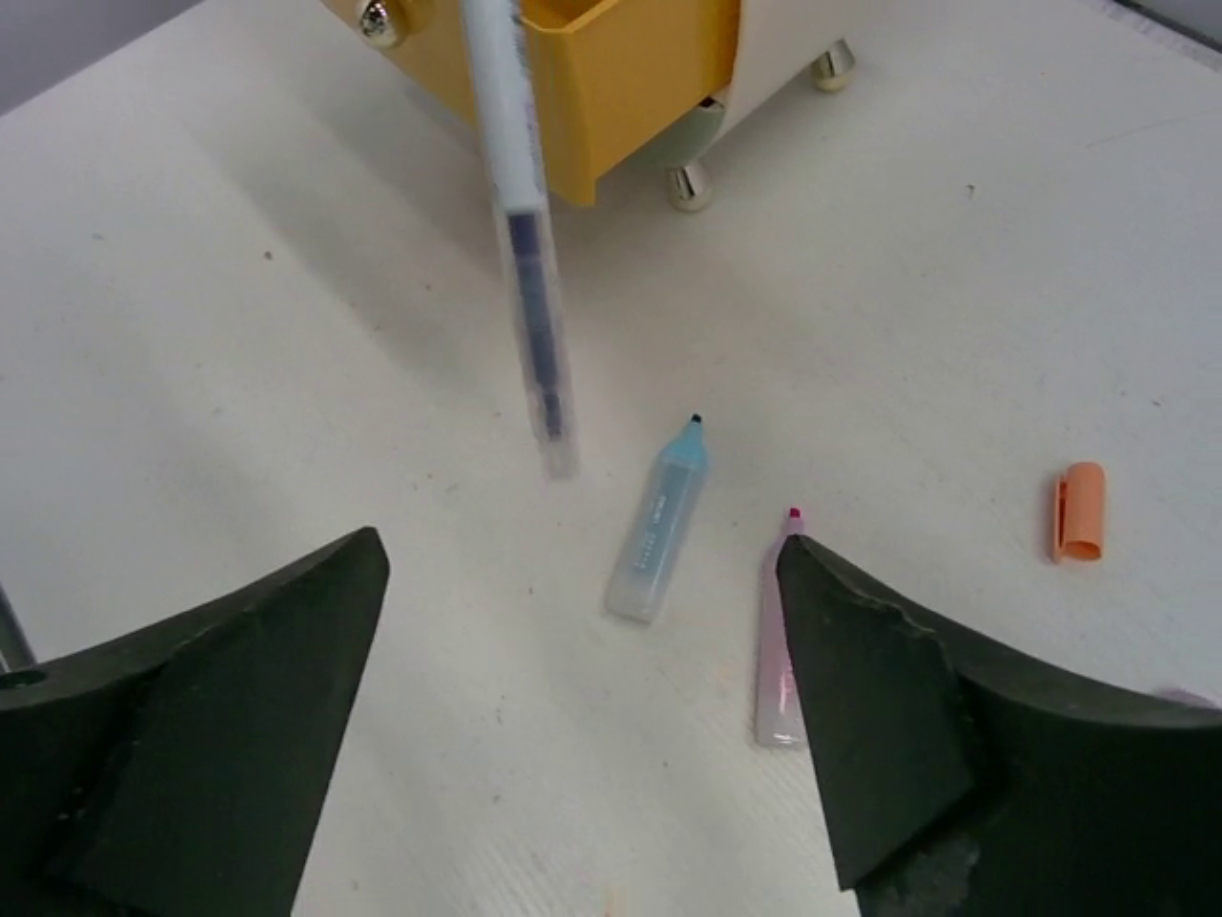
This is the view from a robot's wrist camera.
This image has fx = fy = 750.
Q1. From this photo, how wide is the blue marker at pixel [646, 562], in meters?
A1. I'd estimate 0.022 meters.

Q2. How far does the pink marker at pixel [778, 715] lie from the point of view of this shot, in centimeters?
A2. Looks like 30.8 centimeters.

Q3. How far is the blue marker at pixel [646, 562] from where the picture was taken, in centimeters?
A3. 33.6 centimeters or so.

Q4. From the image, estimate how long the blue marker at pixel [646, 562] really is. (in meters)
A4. 0.103 meters, roughly.

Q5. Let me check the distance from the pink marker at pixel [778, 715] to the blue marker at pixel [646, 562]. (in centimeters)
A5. Roughly 8.5 centimeters in a straight line.

